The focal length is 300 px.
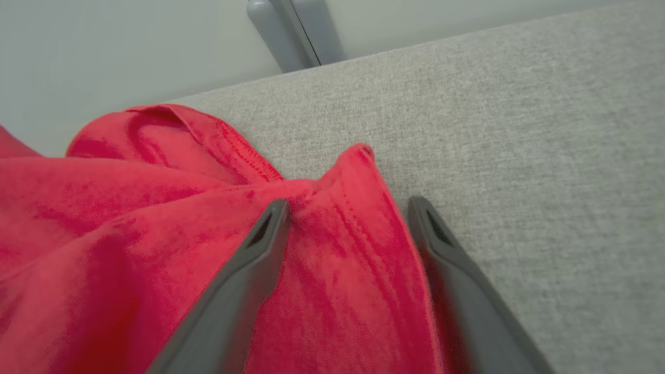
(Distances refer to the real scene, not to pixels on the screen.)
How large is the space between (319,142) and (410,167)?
0.147ft

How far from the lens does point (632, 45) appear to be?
0.382 ft

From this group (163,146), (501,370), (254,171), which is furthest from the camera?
(163,146)

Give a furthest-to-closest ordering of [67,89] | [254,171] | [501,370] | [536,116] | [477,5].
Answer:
[67,89], [477,5], [254,171], [536,116], [501,370]

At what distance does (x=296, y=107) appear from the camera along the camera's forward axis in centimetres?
15.8

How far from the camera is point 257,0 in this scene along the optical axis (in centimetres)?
40.5

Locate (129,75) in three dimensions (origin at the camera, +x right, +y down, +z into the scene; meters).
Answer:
(-0.366, -0.202, 0.539)

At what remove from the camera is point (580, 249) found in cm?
8.6

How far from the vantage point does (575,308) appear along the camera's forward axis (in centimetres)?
8.0

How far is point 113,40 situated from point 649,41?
2.032ft

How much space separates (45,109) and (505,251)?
0.882 meters

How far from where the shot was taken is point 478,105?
12.3 cm

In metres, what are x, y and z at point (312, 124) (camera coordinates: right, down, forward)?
(-0.009, -0.031, 0.147)

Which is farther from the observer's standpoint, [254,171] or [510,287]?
[254,171]

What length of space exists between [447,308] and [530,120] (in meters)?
0.082

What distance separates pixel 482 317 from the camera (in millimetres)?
66

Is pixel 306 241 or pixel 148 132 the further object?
pixel 148 132

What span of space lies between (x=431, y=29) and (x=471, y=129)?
37.5 centimetres

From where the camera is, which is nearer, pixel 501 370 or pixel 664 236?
pixel 501 370

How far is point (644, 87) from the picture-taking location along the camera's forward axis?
0.346 ft

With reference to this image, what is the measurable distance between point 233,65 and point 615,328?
0.558 meters

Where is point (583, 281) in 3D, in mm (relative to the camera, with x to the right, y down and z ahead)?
(70, 27, 83)

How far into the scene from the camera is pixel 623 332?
2.95 inches
